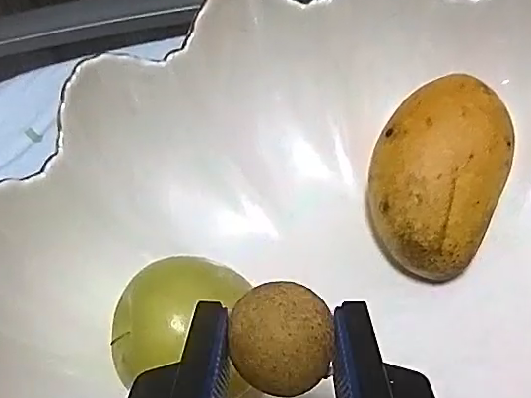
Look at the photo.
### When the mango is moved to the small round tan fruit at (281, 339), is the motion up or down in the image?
down

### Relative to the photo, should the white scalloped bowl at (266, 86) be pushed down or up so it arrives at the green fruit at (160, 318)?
down

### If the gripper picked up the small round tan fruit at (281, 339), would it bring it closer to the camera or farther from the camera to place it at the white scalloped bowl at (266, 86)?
farther

